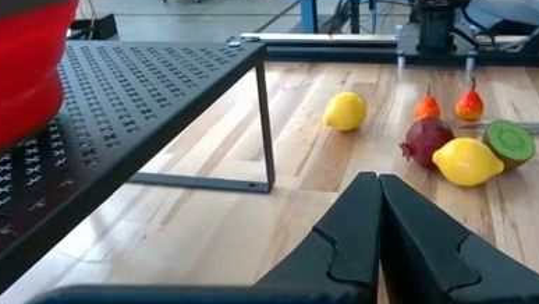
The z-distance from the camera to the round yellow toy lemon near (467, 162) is 40.0 cm.
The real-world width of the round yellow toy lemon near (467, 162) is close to 4.3 cm.
